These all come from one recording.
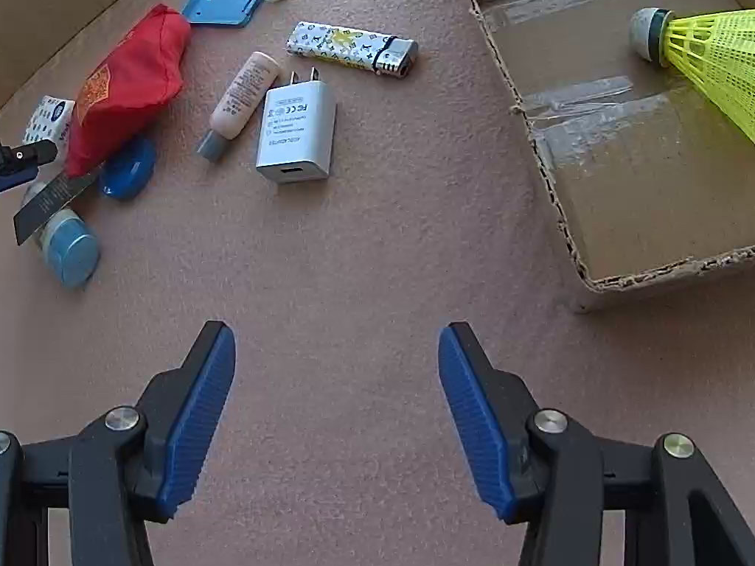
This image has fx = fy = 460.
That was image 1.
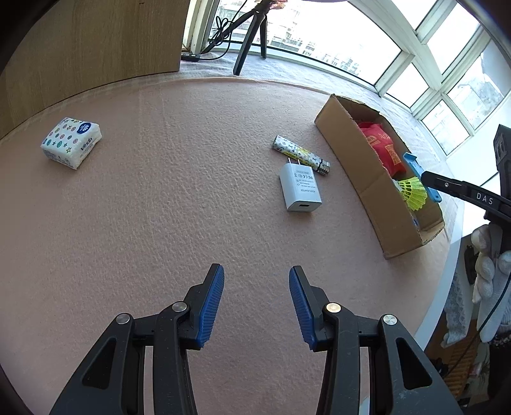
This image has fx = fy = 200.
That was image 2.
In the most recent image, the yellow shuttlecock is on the right.
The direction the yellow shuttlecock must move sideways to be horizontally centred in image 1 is left.
